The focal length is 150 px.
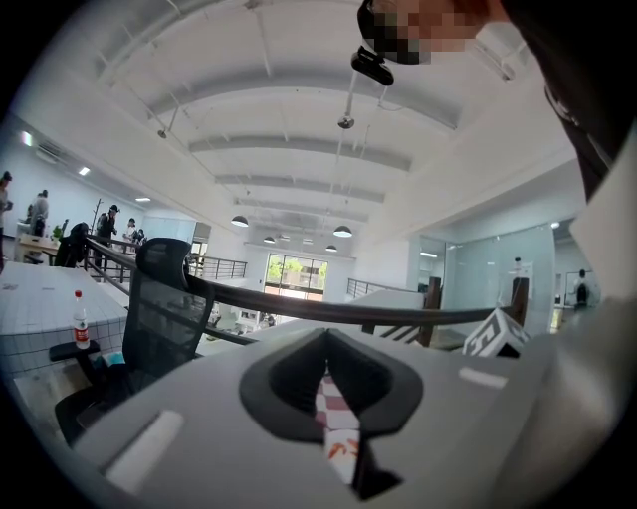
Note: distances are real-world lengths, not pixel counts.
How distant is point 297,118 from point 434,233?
384.4 cm

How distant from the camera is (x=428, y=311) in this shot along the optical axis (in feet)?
2.024

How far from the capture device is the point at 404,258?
3.231 m

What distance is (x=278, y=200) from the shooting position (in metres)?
4.868

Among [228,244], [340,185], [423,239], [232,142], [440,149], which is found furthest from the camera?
[228,244]

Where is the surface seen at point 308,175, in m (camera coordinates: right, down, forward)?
(-0.383, -2.085, 3.720)

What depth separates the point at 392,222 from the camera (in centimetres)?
375.4

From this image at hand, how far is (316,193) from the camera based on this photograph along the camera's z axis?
4.255 metres

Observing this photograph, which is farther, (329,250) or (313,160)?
(329,250)

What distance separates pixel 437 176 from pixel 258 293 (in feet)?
10.509

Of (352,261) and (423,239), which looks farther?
(352,261)

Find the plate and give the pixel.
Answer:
(342,441)

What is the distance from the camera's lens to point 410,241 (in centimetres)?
320.1

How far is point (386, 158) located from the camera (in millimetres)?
2828

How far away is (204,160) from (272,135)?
6.965 feet

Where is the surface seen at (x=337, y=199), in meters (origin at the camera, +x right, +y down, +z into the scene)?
(0.471, -1.662, 4.419)

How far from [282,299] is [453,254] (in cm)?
449.2

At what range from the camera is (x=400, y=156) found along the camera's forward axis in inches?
106.80
